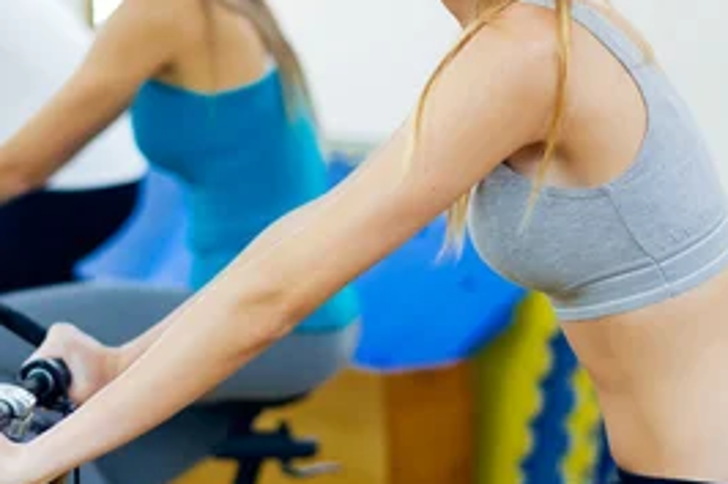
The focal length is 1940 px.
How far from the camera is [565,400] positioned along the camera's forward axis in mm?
3829

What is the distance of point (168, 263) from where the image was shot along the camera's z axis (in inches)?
177

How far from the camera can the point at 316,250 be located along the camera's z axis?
60.6 inches

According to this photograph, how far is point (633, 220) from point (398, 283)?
7.65 ft

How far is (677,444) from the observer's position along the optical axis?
1626mm

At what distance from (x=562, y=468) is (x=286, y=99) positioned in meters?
1.35

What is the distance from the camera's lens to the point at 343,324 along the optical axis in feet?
8.82

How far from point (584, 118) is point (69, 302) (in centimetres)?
122

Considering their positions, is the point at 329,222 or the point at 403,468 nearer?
the point at 329,222

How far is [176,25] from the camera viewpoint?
106 inches

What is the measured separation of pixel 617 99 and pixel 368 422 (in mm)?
2259

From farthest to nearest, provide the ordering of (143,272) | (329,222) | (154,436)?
(143,272)
(154,436)
(329,222)

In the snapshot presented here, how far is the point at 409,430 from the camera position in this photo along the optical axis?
381 centimetres

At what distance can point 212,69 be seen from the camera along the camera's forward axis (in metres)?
2.72

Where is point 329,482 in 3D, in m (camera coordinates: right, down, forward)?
(-0.07, 0.48, 3.90)

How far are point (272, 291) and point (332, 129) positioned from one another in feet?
10.1

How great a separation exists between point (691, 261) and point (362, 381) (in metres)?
2.21

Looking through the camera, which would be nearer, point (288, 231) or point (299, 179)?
point (288, 231)

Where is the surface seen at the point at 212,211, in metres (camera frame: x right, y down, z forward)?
(-0.22, -0.04, 2.75)

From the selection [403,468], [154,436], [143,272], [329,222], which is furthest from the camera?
[143,272]

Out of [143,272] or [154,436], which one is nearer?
[154,436]

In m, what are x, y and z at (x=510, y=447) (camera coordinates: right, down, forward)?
(0.29, 0.41, 3.93)

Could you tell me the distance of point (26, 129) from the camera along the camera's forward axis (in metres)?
2.64
